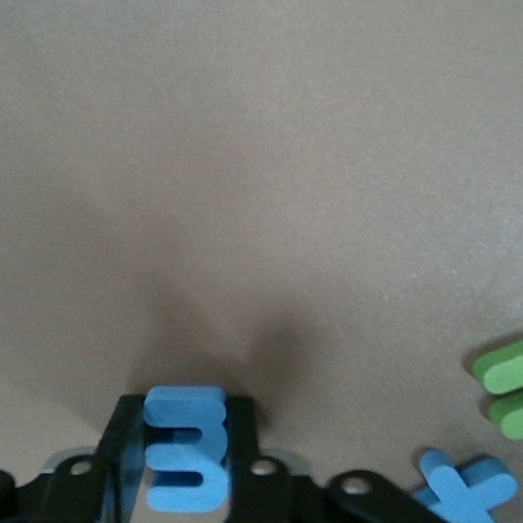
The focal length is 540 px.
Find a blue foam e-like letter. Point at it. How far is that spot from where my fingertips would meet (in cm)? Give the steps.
Where the fingertips would meet: at (184, 448), depth ≈ 16.4 cm
Blue foam e-like letter: at (184, 453), depth ≈ 15.0 cm
Forward = object depth − fingertip depth = 15.0 − 16.4 = -1.4 cm
Right of the fingertips ≈ 0.1 cm
Down from the fingertips ≈ -0.4 cm
Straight-line distance = √(forward² + right² + down²) = √((-1.4)² + 0.1² + (-0.4)²) = 1.5 cm
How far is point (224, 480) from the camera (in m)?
0.152
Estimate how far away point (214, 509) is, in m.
0.162
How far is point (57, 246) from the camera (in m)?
0.149
